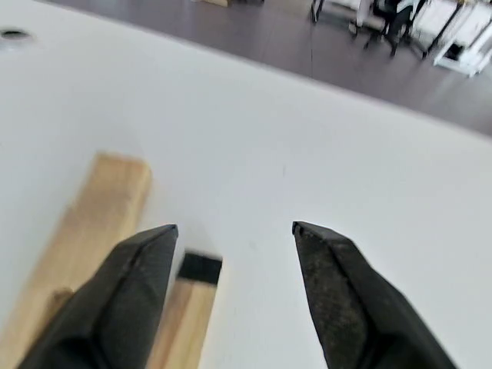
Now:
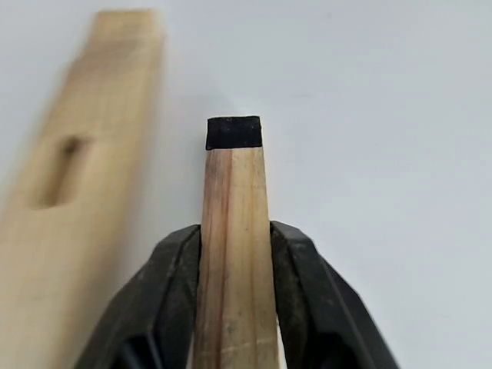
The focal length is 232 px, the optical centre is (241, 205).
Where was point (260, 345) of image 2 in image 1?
out of view
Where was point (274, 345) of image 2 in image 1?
out of view
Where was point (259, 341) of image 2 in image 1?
out of view
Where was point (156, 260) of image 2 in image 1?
on the gripper
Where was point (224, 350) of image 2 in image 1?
out of view
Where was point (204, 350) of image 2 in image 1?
out of view
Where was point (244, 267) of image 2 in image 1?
out of view
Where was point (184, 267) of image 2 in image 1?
on the gripper
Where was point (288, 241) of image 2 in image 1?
on the gripper
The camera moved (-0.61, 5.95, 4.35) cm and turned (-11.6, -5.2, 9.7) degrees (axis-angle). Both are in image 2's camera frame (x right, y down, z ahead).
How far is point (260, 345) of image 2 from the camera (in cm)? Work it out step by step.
Match in image 1: out of view, so can't triangulate
Depth by eye ≈ 7.5 cm
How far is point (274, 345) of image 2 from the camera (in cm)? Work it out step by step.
Match in image 1: out of view, so can't triangulate
Depth by eye ≈ 7.5 cm
